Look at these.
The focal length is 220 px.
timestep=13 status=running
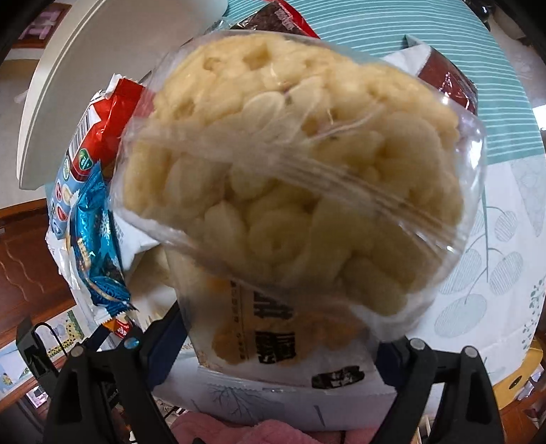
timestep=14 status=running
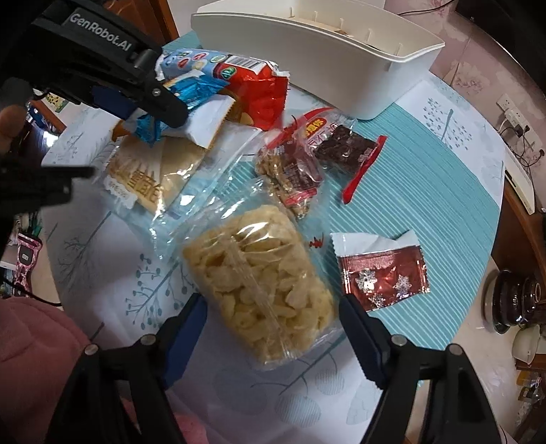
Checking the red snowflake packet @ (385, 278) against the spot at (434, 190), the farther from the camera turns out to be the spot at (434, 190).
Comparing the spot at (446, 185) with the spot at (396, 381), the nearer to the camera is the spot at (396, 381).
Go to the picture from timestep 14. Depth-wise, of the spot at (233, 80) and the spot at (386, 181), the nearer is the spot at (233, 80).
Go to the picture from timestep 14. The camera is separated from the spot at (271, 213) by 4.5 inches.
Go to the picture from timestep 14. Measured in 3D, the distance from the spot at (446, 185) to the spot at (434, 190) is 0.9 inches.
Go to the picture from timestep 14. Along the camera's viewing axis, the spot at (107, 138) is 8.6 inches out.
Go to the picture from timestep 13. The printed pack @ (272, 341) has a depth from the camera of 3.0 inches.
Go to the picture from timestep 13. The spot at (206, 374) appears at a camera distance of 6.5 inches.
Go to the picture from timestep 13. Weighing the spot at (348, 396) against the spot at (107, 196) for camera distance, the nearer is the spot at (107, 196).
